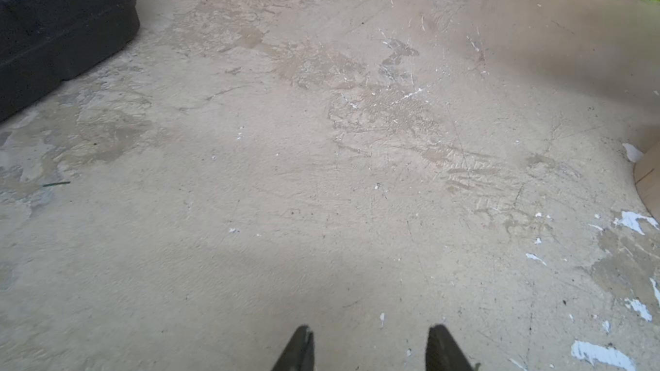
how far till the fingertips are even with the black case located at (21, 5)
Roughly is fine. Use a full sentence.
In the pointing direction, the distance still to close between the jaws and the black case located at (21, 5) is 14 cm.

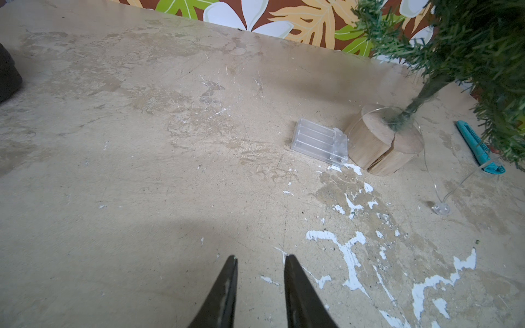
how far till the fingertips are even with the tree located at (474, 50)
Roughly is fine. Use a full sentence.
In the pointing direction, the distance still to close between the jaws and the tree located at (474, 50) is 12 cm.

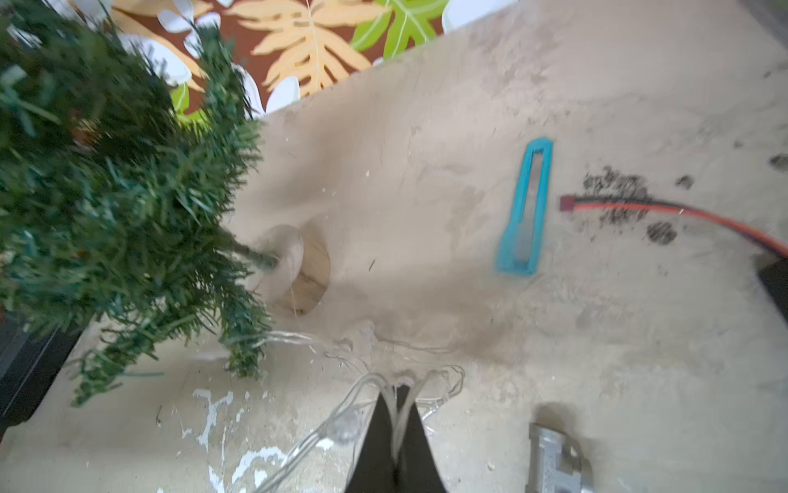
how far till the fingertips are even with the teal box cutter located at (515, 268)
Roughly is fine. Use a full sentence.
In the pointing direction, the distance still to close between the jaws and the teal box cutter located at (515, 268) is 15 cm.

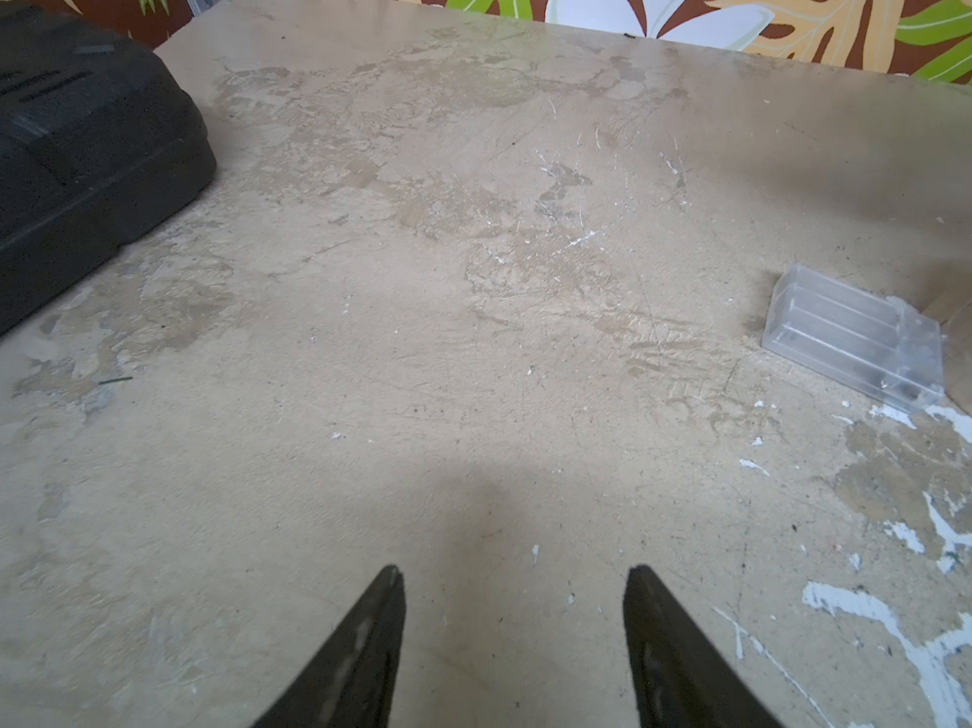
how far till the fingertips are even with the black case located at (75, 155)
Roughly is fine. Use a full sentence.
In the pointing direction, the distance still to close between the jaws and the black case located at (75, 155) is 14 cm.

